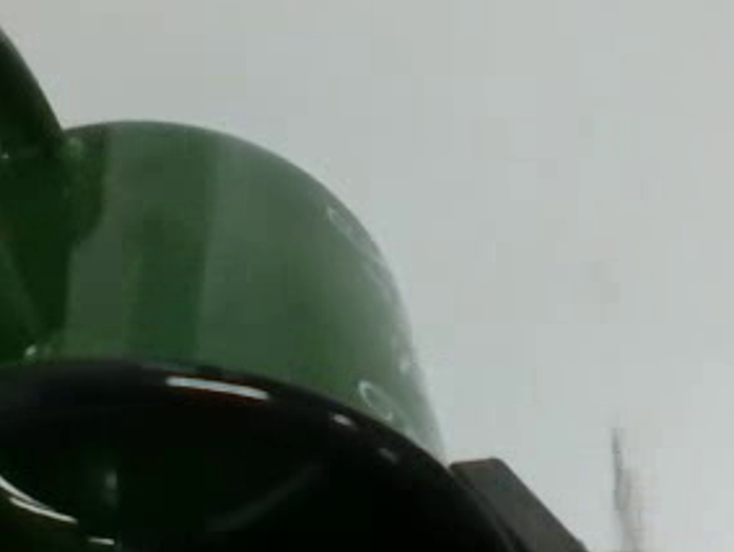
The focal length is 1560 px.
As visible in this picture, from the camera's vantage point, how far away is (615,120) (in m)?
0.33

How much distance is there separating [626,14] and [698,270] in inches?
2.19

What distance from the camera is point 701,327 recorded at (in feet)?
1.04

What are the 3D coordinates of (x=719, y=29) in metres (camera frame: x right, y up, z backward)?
(0.071, 0.050, -0.332)

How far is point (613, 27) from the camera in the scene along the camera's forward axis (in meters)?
0.33

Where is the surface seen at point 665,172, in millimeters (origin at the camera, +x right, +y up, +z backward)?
(59, 20, -324)

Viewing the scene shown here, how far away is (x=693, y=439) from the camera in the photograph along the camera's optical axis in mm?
311

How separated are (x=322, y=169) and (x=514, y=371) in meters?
0.06

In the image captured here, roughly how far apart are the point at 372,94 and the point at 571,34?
0.04 metres

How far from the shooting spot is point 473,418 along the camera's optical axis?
0.31m

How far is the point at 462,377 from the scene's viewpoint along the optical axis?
313 millimetres

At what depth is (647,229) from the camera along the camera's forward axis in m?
0.32

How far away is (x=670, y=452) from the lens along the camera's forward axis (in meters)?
0.31

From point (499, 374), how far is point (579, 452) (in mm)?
22

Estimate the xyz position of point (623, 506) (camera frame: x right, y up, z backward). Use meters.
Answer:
(0.049, -0.045, -0.308)

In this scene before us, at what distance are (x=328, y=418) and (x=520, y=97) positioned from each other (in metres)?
0.19

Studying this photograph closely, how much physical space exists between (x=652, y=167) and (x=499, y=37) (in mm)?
41

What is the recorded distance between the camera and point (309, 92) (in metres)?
0.33
